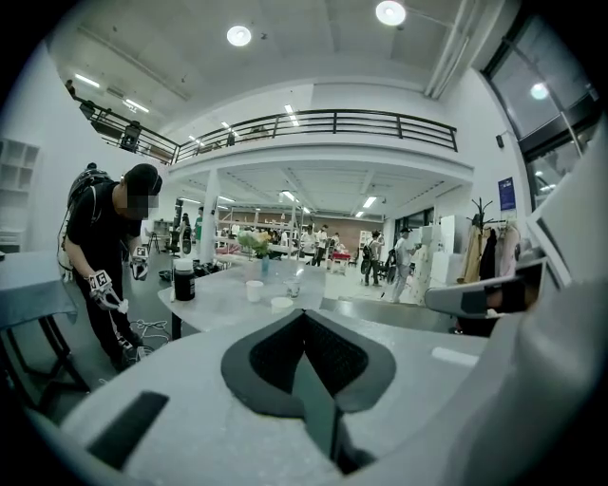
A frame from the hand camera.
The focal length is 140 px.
Q1. Point to any cups, then give the depth in m.
A1. [254, 289], 0.55 meters

Q2. For this image, is the camera closer to point [207, 148] or not, when compared with point [384, 221]? Write 1 for yes and 0 for no.
A2. 1

Q3. Ranking point [420, 324] and point [324, 220] by distance from the camera, which comes out farther? Reply in plain English.
A3. point [324, 220]

